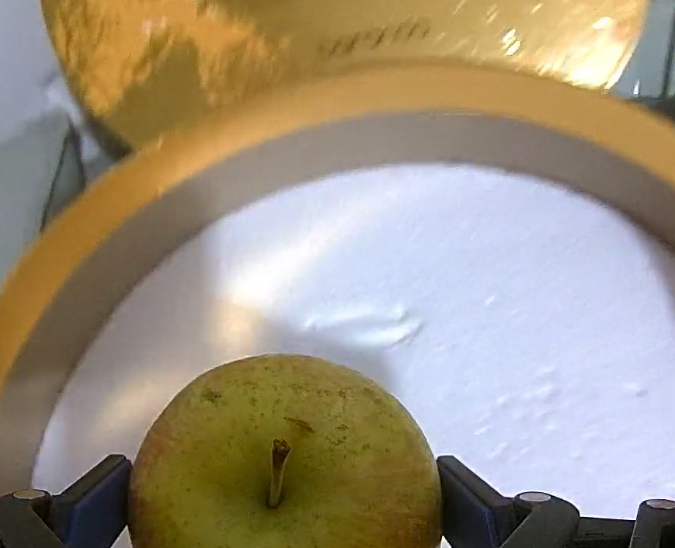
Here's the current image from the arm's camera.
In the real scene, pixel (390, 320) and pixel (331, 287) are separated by 3.1 cm, point to point.
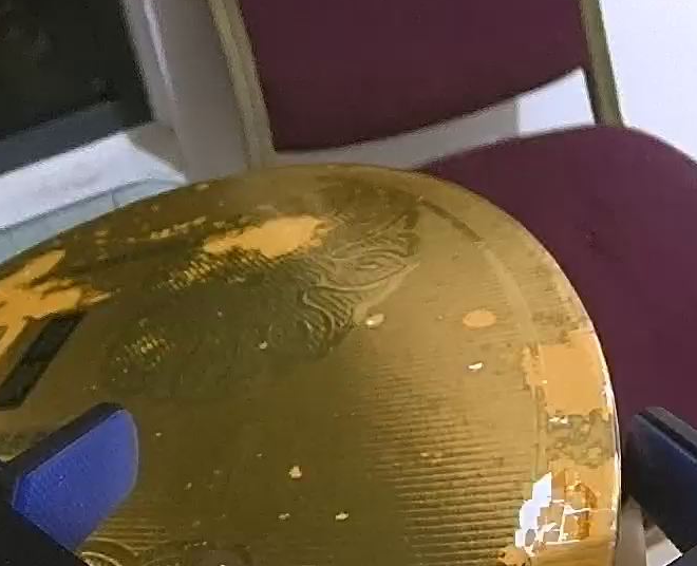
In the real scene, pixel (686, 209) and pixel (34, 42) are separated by 69.4 cm, point to point.
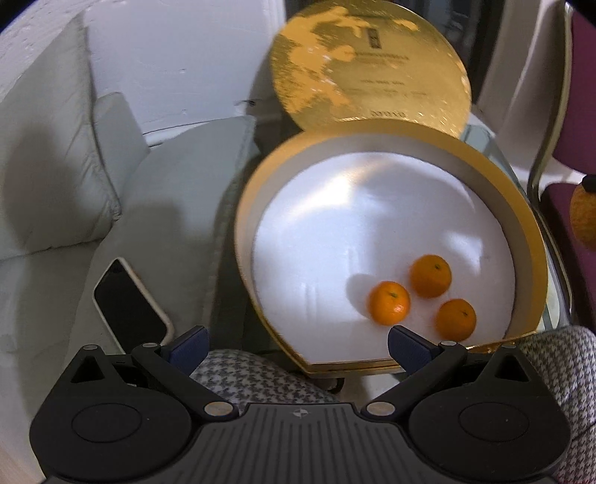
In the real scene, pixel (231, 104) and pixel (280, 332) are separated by 45.6 cm, point to point.
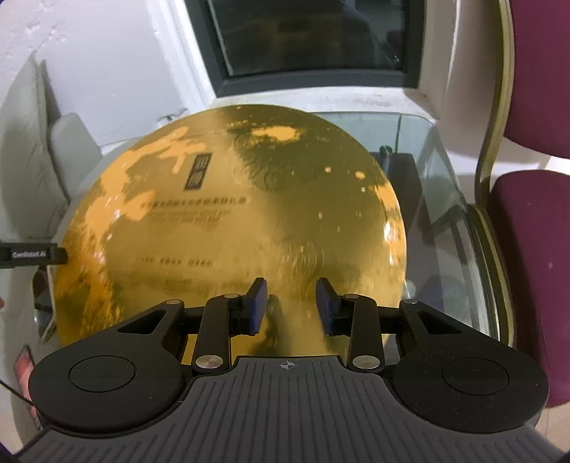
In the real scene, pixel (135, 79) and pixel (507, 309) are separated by 72.7 cm, point to point.
